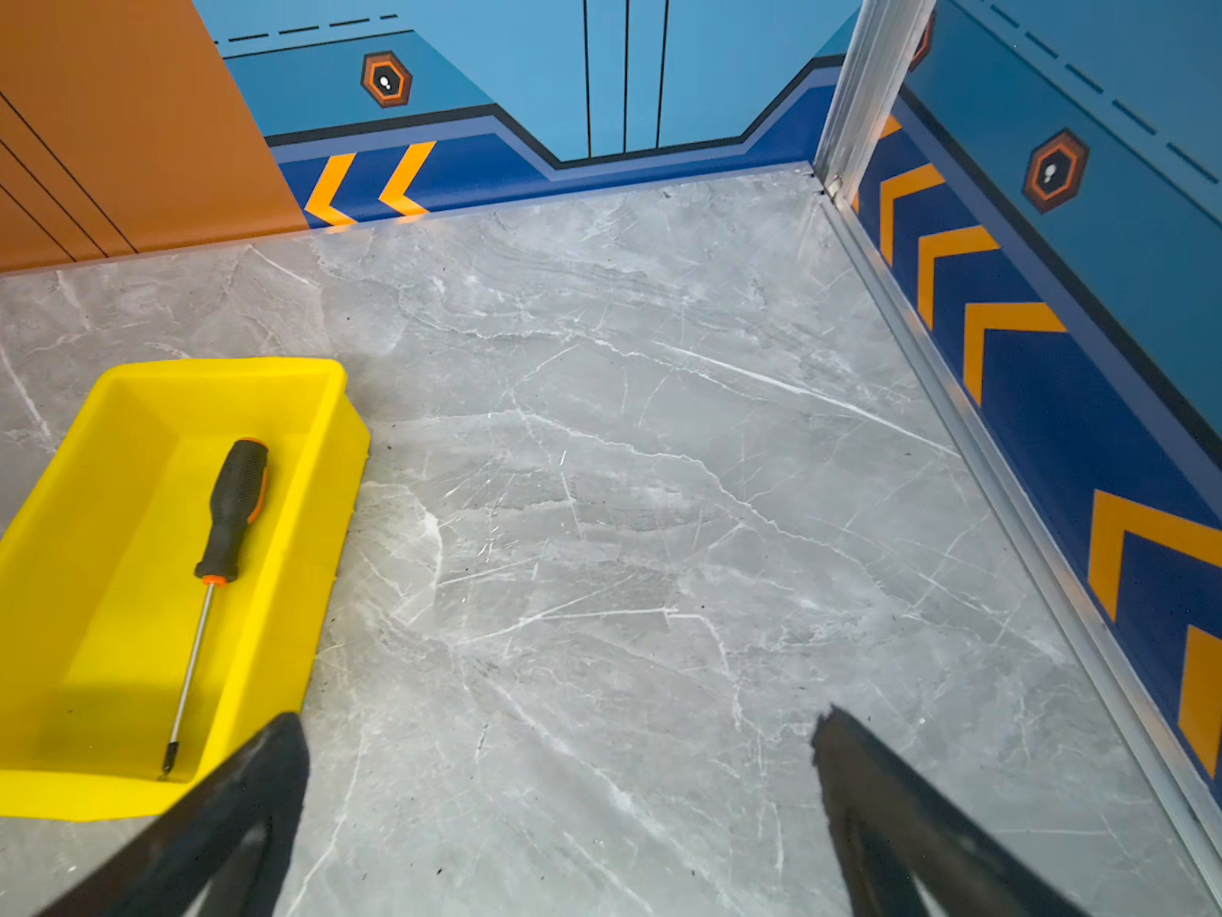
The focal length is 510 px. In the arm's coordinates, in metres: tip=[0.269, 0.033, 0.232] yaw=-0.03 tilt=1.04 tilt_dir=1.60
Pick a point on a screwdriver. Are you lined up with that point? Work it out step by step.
Screwdriver: at (238, 494)
Where the gripper would land if lowered vertically: (602, 788)
Offset right in the image ≈ -0.244 m
Offset up in the image ≈ 0.158 m
Image right, in the arm's axes = (cos(yaw), sin(yaw)) = (cos(-0.03), sin(-0.03)) = (1.000, -0.030)
Image up, in the arm's axes = (-sin(yaw), cos(yaw)) = (0.030, 1.000)
Move = offset right × image right + offset up × image up = -0.244 × (1.000, -0.030) + 0.158 × (0.030, 1.000) = (-0.239, 0.165) m
Target = tip + move = (0.269, 0.033) + (-0.239, 0.165) = (0.030, 0.198) m
Length of the move = √((-0.239)² + 0.165²) = 0.290 m
Lined up (within 0.02 m)? 0.290 ≥ 0.02, so no
